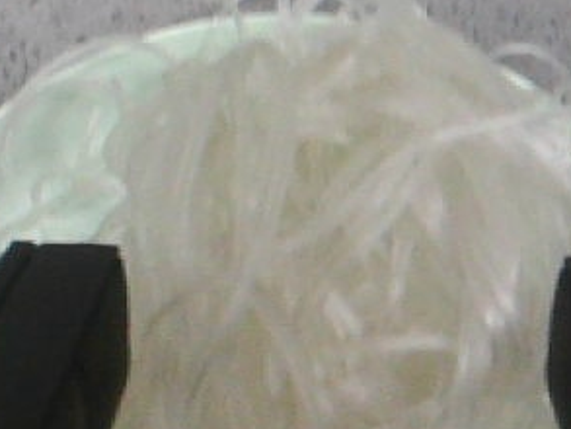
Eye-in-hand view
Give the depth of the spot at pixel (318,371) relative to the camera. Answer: Close to 15.1 centimetres.
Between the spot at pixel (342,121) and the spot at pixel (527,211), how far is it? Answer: Somewhere around 3.5 centimetres.
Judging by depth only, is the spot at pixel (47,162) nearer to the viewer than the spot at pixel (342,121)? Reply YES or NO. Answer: NO
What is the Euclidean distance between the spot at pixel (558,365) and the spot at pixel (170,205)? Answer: They're about 7.9 centimetres apart.
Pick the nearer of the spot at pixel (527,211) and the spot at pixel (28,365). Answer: The spot at pixel (28,365) is nearer the lens.
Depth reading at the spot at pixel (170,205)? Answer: It's about 16.7 centimetres away.
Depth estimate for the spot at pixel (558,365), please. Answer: The depth is 10.9 centimetres.
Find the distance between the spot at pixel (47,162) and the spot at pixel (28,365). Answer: That's roughly 11.2 centimetres.
